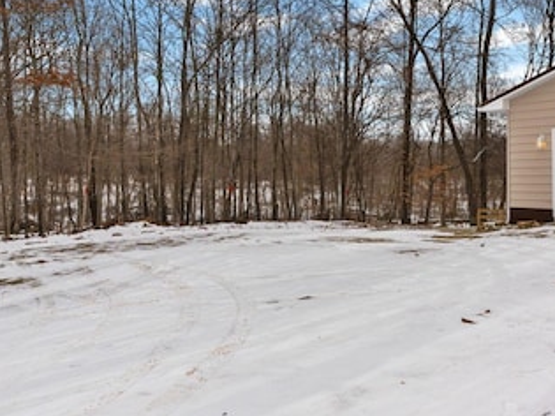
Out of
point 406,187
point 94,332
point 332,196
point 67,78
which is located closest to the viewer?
point 94,332

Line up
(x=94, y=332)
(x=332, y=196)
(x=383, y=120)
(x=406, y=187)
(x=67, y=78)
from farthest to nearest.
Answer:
(x=332, y=196), (x=383, y=120), (x=406, y=187), (x=67, y=78), (x=94, y=332)

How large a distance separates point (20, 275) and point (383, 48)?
1340 centimetres

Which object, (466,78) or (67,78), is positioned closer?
(67,78)

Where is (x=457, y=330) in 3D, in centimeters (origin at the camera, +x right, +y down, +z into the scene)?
(127, 86, 349)

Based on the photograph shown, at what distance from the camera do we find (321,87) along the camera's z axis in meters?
20.7

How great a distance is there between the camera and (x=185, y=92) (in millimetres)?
18211

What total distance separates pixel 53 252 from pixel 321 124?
14.3m

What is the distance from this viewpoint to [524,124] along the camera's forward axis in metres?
9.81

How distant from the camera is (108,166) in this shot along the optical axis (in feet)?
65.0

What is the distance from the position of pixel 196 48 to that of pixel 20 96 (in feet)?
18.1

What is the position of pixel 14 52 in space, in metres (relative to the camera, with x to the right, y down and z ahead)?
(-7.21, -4.45, 16.42)

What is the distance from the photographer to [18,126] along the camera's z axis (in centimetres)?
1928

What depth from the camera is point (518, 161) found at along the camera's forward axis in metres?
9.98

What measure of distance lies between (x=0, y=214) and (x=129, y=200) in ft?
17.3

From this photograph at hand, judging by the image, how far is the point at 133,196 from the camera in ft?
82.8

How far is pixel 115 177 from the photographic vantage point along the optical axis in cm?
2143

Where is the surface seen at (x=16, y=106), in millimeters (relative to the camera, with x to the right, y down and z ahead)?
(-7979, -3231, 18296)

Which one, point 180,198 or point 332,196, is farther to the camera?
point 332,196

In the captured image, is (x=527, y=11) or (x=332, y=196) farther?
(x=332, y=196)

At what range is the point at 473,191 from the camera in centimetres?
1481

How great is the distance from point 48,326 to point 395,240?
531cm

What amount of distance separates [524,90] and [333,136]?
1191cm
